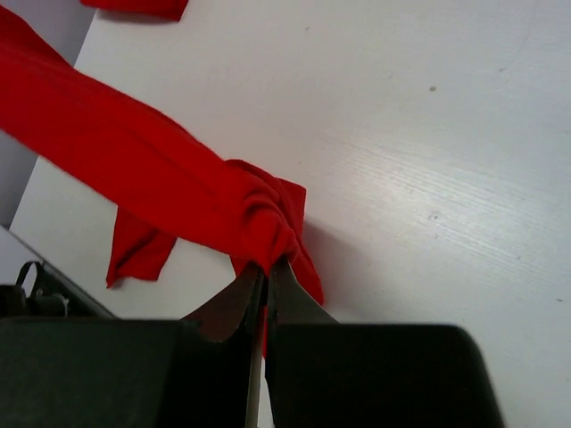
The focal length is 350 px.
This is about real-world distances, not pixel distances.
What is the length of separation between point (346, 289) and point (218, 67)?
0.403m

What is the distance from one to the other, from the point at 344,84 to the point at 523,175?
9.49 inches

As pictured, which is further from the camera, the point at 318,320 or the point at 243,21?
the point at 243,21

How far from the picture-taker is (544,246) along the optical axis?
35.2 cm

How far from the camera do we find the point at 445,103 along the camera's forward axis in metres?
0.411

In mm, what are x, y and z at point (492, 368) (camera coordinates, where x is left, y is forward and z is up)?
(-213, 356, -154)

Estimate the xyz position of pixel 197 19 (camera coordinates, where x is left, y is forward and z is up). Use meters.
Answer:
(0.153, 0.599, 0.347)

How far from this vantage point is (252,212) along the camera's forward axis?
0.147m

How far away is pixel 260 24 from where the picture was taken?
0.540 meters

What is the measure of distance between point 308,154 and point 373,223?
13.0cm

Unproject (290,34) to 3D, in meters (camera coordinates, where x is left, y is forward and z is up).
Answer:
(-0.007, 0.515, 0.275)

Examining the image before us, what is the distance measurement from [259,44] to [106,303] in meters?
0.497

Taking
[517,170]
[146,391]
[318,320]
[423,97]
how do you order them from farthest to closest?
[423,97]
[517,170]
[318,320]
[146,391]

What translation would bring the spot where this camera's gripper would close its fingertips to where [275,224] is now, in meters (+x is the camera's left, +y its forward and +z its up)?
(-0.002, -0.006, 0.015)

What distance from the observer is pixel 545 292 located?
0.346m

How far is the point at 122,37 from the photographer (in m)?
0.676

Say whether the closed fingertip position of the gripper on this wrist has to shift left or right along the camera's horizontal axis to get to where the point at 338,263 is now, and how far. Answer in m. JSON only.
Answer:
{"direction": "right", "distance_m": 0.072}

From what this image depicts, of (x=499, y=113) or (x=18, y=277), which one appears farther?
(x=18, y=277)

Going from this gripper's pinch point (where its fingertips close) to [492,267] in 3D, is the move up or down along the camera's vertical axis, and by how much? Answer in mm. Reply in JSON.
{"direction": "down", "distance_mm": 35}

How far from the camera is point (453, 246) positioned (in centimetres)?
38.6

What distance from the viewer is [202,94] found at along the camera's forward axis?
570mm

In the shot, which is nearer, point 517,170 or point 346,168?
point 517,170

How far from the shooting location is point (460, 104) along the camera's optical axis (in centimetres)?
40.4

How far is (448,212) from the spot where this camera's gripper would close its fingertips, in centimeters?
31.0

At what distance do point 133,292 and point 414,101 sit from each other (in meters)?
0.510

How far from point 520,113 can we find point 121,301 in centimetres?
62.3

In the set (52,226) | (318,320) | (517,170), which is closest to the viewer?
(318,320)
